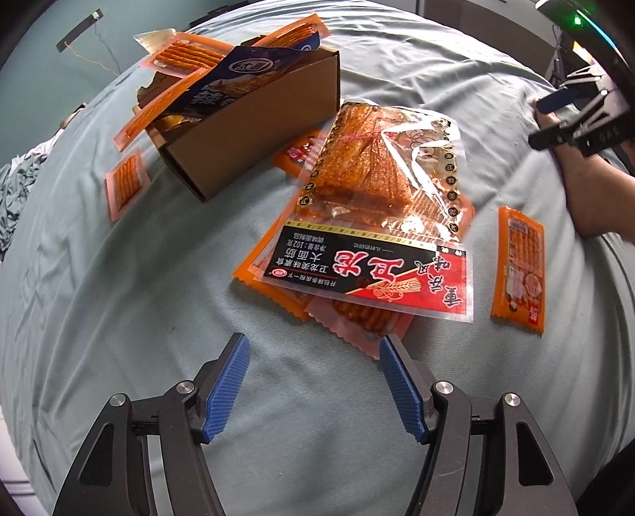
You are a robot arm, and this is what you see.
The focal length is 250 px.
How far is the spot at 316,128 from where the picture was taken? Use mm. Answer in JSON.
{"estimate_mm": 234}
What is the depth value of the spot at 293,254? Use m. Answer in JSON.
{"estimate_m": 0.18}
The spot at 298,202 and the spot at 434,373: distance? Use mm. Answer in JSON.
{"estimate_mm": 164}
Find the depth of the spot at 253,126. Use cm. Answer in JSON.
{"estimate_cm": 19}
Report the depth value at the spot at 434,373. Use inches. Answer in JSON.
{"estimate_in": 6}
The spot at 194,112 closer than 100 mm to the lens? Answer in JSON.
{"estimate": false}
